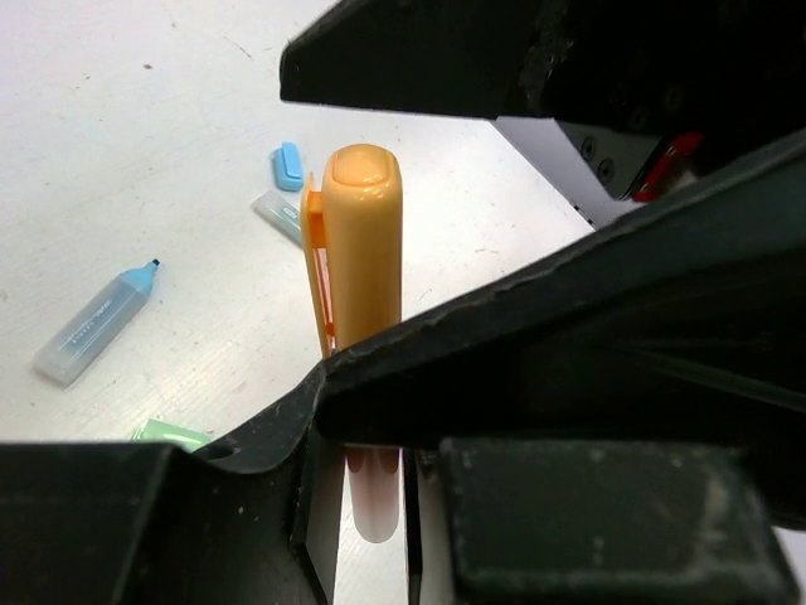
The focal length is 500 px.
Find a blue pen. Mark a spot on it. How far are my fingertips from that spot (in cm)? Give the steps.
Where the fingertips would meet: pixel (375, 363), depth ~ 14.9 cm
Blue pen: pixel (93, 328), depth ~ 30.7 cm
Forward = object depth - fingertip depth = 30.7 - 14.9 = 15.8 cm
Right of the fingertips ~ -18.2 cm
Down from the fingertips ~ -0.4 cm
Straight-line distance = sqrt(forward**2 + right**2 + down**2) = sqrt(15.8**2 + (-18.2)**2 + (-0.4)**2) = 24.1 cm
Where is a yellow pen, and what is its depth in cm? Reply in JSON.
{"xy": [350, 219], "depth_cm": 8.2}
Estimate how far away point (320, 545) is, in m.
0.07
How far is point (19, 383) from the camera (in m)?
0.28
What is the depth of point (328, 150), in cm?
50.8
